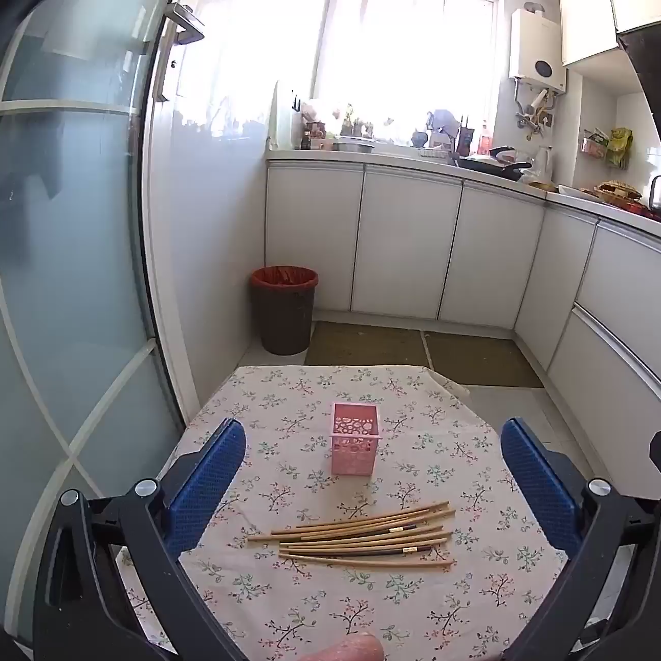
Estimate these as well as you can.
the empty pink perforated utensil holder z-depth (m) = 0.44
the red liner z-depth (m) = 1.28
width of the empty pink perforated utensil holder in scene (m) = 0.07
